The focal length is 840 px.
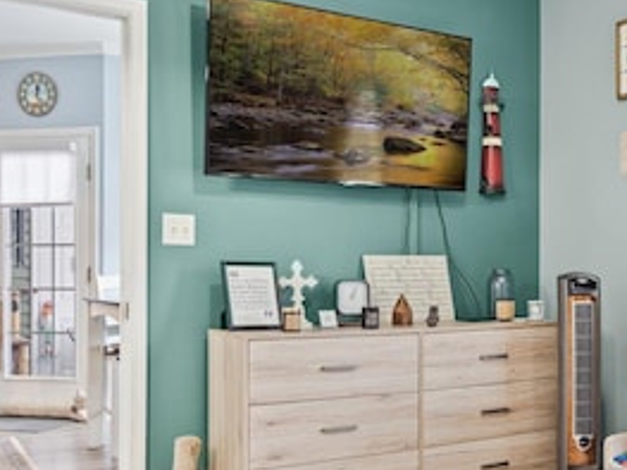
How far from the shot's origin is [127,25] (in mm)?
3489

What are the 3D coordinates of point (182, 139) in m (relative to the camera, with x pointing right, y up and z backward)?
(-0.51, 0.38, -3.55)

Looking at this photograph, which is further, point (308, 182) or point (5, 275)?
point (5, 275)

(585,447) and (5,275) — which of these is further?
(5,275)

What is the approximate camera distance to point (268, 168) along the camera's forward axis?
3636mm

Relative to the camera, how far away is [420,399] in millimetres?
3386

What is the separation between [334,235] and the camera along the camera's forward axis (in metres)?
3.82

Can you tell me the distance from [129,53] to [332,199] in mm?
1026

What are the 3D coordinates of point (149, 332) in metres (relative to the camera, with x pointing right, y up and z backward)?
(-0.63, -0.39, -3.46)

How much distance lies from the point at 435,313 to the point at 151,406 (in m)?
1.22

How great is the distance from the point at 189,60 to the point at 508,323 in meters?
1.76

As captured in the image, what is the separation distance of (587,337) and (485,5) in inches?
70.2

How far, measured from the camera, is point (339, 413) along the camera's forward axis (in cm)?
323

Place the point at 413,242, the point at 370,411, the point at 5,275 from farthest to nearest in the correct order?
the point at 5,275
the point at 413,242
the point at 370,411

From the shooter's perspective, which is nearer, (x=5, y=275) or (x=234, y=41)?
(x=234, y=41)

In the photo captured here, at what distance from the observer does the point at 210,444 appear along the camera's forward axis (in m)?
3.50

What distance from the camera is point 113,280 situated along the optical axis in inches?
228

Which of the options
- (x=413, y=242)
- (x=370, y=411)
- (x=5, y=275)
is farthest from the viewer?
(x=5, y=275)

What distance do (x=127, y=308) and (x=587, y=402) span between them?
76.9 inches

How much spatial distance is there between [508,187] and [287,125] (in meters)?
1.27

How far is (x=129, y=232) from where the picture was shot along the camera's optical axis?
3450mm

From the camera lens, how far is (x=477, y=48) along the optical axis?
164 inches

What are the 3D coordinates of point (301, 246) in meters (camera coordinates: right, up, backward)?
(-0.04, -0.05, -3.75)
